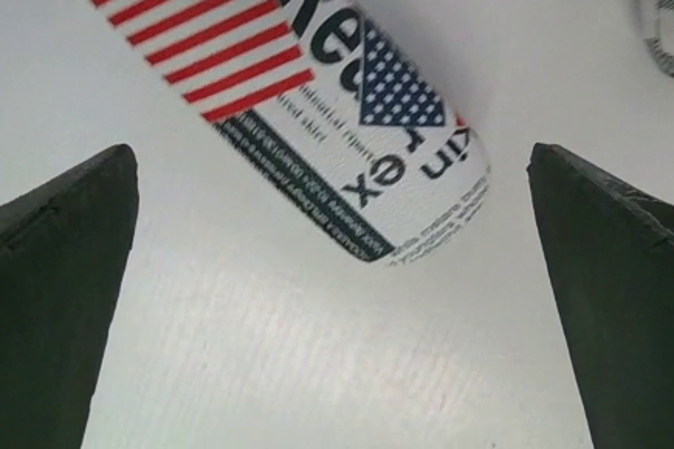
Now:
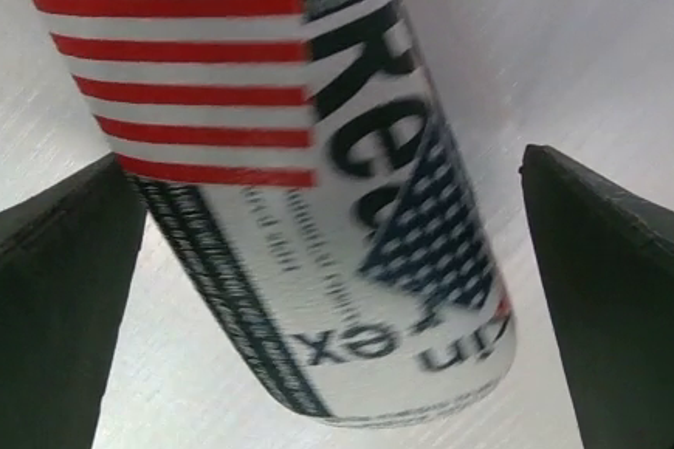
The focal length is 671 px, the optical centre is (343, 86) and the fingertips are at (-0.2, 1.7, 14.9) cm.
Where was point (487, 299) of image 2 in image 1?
[445, 119]
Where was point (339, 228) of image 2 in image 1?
[337, 98]
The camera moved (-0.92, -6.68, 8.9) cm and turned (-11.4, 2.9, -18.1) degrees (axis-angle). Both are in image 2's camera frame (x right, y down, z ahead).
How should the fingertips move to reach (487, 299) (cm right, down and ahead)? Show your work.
Same point in image 1: (445, 119)
Lens distortion: small
With the camera's turn undone = (445, 119) rotated by (11.4, -2.9, 18.1) degrees = (417, 12)
Shift in y = 12 - 299 = -287 px
Pixels from centre = 12 - 86 = -74 px
Depth = (focal length * move down - pixels from centre * move ahead) / shift = (671 * (-6.68) - (-74) * 8.9) / (-287) = (-4482.28 - (-658.6)) / (-287) = -3823.68 / (-287) = 13.3 cm
Right of the camera = (x - centre x) * depth / focal length = (487 - 343) * 13.3 / 671 = 2.9 cm
Down from the camera = (y - centre y) * depth / focal length = (299 - 86) * 13.3 / 671 = 4.2 cm
From the fingertips = (right, down, depth) - fingertips = (2.9, 4.2, 13.3) - (-0.2, 1.7, 14.9) = (3.1, 2.5, -1.6) cm
Would closing now pinch that exact spot? maybe
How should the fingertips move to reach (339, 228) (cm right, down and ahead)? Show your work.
Same point in image 1: (337, 98)
Lens distortion: small
With the camera's turn undone = (337, 98) rotated by (11.4, -2.9, 18.1) degrees = (321, -43)
Shift in y = -43 - 228 = -271 px
Pixels from centre = -43 - 86 = -129 px
Depth = (focal length * move down - pixels from centre * move ahead) / shift = (671 * (-6.68) - (-129) * 8.9) / (-271) = (-4482.28 - (-1148.1)) / (-271) = -3334.18 / (-271) = 12.3 cm
Right of the camera = (x - centre x) * depth / focal length = (339 - 343) * 12.3 / 671 = -0.1 cm
Down from the camera = (y - centre y) * depth / focal length = (228 - 86) * 12.3 / 671 = 2.6 cm
From the fingertips = (right, down, depth) - fingertips = (-0.1, 2.6, 12.3) - (-0.2, 1.7, 14.9) = (0.1, 0.9, -2.6) cm
Would closing now pinch that exact spot? maybe
